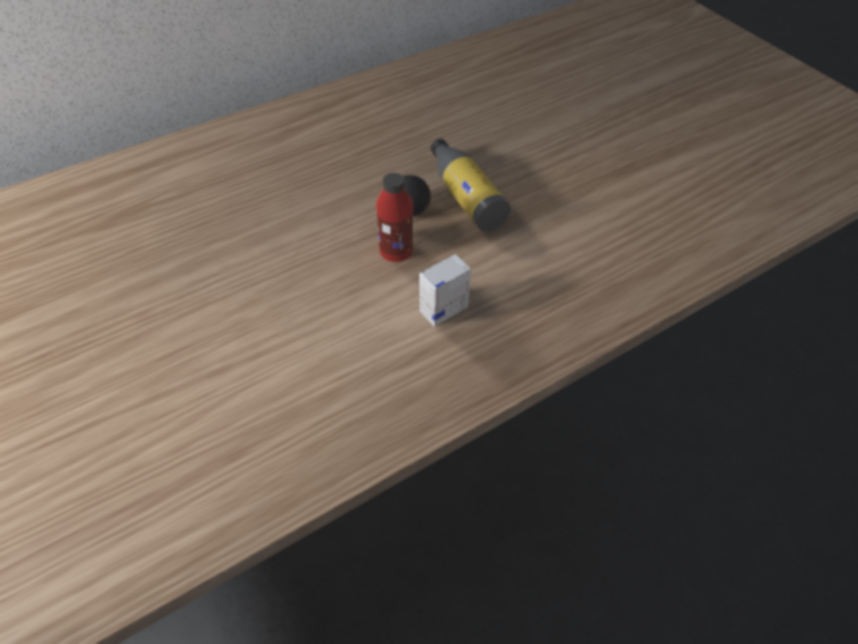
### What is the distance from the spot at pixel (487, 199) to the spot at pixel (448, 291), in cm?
20.0 centimeters

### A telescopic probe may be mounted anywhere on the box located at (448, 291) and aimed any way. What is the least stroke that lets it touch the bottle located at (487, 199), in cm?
12.5 centimeters

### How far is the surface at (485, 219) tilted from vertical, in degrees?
1°

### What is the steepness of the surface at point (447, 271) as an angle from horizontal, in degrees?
1°

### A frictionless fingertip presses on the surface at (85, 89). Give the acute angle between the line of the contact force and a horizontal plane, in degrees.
0°

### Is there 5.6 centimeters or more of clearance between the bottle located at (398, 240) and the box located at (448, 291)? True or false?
true

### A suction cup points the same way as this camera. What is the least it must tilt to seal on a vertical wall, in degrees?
52°

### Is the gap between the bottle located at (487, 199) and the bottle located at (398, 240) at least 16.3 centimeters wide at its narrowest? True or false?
false

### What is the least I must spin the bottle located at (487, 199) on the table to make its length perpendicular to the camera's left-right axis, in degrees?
27°

